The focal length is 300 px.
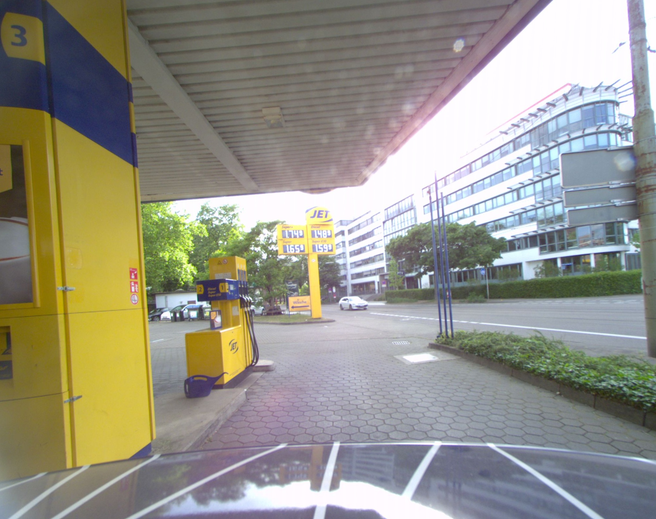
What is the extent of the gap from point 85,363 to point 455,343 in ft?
24.6

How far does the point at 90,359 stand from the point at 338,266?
67711 millimetres

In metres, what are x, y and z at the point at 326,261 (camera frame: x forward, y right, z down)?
(65.32, -0.08, 0.70)

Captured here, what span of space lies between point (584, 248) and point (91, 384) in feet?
133

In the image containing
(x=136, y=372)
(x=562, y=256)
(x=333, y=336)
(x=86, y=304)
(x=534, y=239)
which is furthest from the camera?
(x=534, y=239)

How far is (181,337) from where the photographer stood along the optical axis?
16130 millimetres

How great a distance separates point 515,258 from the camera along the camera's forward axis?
3761 cm

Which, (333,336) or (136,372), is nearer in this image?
(136,372)

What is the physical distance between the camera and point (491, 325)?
13.5 m

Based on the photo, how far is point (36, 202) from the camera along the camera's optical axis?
1992 millimetres

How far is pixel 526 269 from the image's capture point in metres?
36.3

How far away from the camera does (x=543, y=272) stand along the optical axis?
102 ft

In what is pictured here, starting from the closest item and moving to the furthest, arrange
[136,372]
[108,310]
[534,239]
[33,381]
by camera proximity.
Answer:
[33,381] → [108,310] → [136,372] → [534,239]

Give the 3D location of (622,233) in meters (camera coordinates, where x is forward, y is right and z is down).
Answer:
(30.37, 30.53, -2.63)

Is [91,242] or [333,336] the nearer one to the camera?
[91,242]

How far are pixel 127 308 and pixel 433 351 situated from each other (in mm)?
7212

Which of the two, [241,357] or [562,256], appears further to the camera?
[562,256]

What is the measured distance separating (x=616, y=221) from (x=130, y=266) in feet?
28.1

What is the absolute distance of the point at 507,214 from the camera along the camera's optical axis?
39.0m

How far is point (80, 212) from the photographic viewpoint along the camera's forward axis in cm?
231

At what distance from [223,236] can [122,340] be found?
5914cm

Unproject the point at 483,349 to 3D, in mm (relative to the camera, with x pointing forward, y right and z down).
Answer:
(6089, 3326, 1910)

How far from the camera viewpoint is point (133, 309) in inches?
106
